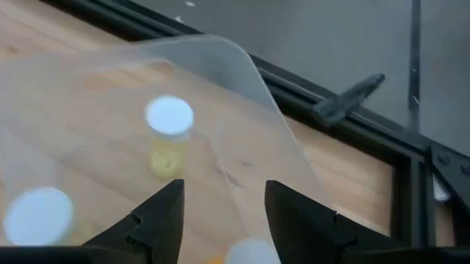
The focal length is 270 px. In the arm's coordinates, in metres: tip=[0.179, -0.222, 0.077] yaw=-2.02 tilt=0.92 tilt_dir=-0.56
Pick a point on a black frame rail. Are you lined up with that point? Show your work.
Black frame rail: at (375, 143)
Where the gripper would land, going straight down: (199, 237)
Offset right in the picture: about 0.154 m
Offset up in the picture: about 0.082 m
Picture right, in the arm's axes = (cos(yaw), sin(yaw)) = (cos(-2.02), sin(-2.02)) = (-0.434, -0.901)
Picture up, in the arm's axes = (-sin(yaw), cos(yaw)) = (0.901, -0.434)
Move = offset right * picture right + offset up * picture up = 0.154 * (-0.434, -0.901) + 0.082 * (0.901, -0.434) = (0.007, -0.174) m
Target = tip + move = (0.179, -0.222) + (0.007, -0.174) = (0.186, -0.396) m
Length of the move = sqrt(0.007^2 + (-0.174)^2) = 0.174 m
Lined up (within 0.02 m)? 0.174 >= 0.02, so no
